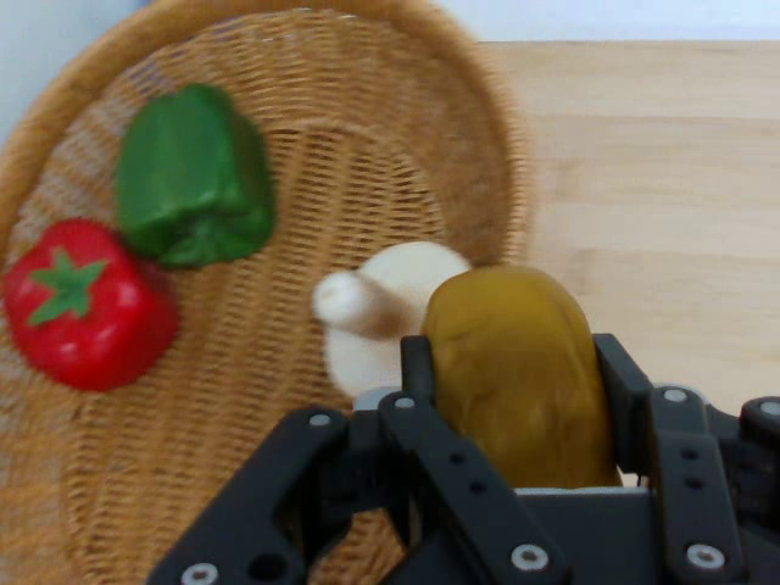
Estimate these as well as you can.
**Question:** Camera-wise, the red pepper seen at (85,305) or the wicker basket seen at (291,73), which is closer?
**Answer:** the red pepper

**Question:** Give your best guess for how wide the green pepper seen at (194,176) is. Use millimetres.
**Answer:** approx. 81mm

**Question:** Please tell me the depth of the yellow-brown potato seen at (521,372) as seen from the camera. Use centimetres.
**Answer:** approx. 17cm

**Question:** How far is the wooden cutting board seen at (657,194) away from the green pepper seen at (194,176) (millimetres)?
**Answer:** approx. 220mm

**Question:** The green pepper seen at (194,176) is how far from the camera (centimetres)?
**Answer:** approx. 34cm

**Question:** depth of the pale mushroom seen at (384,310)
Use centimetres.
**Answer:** approx. 29cm

